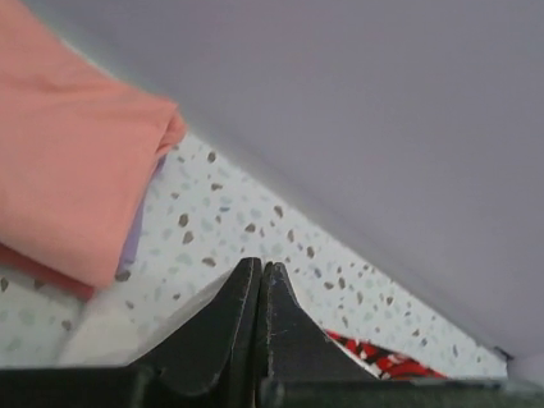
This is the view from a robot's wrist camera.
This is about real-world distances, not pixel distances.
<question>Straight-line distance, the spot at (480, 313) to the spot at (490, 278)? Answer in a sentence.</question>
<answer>The estimated distance from the spot at (490, 278) to the spot at (480, 313) is 11.3cm.</answer>
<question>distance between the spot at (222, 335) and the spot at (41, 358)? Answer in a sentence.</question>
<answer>The vector from the spot at (222, 335) to the spot at (41, 358) has a length of 43.4cm.</answer>
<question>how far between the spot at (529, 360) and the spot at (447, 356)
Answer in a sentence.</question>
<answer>The spot at (529, 360) and the spot at (447, 356) sit about 26.2cm from each other.</answer>
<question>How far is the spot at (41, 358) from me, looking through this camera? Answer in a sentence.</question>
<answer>By my estimate, the spot at (41, 358) is 45.8cm from the camera.</answer>
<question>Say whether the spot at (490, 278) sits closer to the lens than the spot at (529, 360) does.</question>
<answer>Yes.</answer>
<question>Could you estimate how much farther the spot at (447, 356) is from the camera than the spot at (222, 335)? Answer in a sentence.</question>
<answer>Relative to the spot at (222, 335), the spot at (447, 356) is further back by 76.8cm.</answer>
